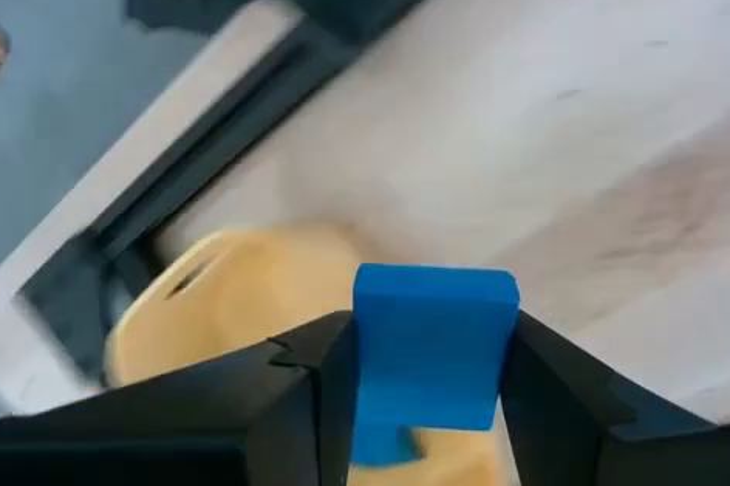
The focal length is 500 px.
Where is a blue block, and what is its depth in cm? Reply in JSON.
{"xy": [435, 313], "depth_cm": 9.8}
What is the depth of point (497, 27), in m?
0.179
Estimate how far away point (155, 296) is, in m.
0.189
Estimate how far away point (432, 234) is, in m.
0.207
